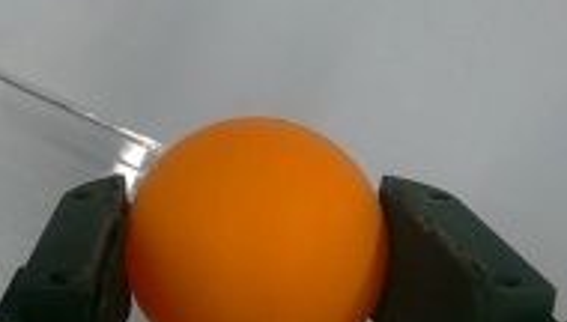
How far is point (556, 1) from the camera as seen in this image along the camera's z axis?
0.285m

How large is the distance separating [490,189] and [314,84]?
0.083m

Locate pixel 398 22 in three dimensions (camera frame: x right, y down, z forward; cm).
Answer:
(4.7, -5.9, 28.7)

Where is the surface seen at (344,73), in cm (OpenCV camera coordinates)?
(2.5, -3.7, 28.4)

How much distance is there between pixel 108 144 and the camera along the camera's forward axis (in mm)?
282

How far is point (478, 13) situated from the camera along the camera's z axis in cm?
28.6

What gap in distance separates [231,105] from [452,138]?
3.63 inches

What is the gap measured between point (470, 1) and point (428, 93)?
0.044 m

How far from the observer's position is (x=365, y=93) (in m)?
0.281

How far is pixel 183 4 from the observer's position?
0.295 m

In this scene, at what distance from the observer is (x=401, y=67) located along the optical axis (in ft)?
0.928

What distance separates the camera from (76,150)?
0.924 ft

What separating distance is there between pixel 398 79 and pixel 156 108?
0.104 metres

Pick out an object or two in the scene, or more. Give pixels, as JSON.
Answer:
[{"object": "orange ball", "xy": [255, 245]}]

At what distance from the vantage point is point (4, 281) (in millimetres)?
270
